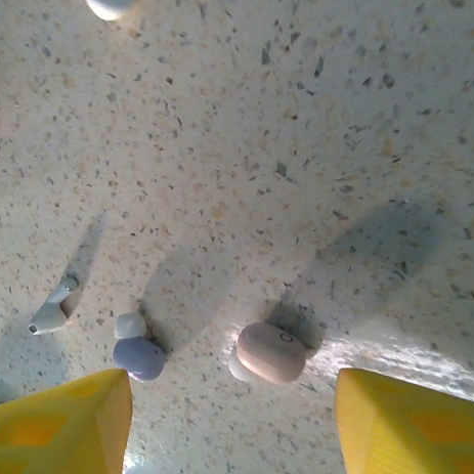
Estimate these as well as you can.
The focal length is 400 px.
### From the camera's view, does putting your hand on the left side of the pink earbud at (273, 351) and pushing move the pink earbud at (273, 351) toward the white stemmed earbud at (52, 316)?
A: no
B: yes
A

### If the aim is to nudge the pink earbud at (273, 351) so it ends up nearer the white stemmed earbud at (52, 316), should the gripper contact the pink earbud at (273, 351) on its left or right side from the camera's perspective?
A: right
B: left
A

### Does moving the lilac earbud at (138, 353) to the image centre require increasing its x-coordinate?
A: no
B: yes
B

